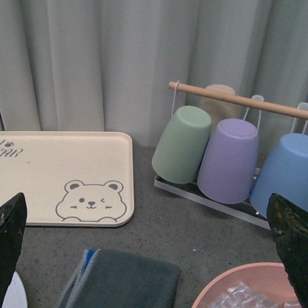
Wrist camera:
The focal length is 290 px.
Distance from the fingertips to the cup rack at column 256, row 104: 0.399 m.
